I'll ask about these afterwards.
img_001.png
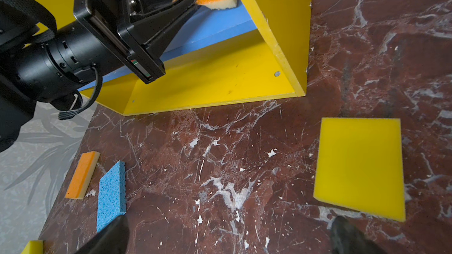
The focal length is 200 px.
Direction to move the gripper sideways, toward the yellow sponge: right.
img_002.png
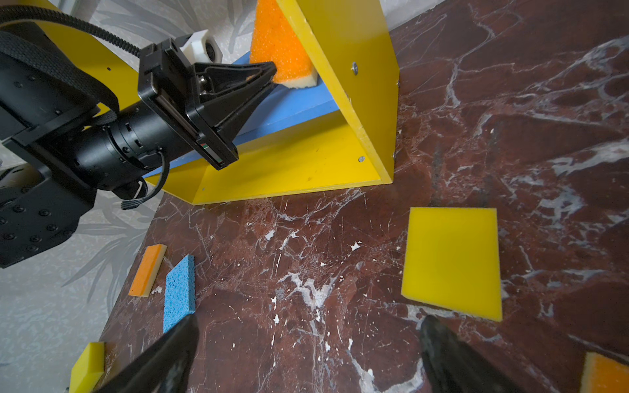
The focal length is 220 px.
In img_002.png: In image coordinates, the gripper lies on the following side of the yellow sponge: left.
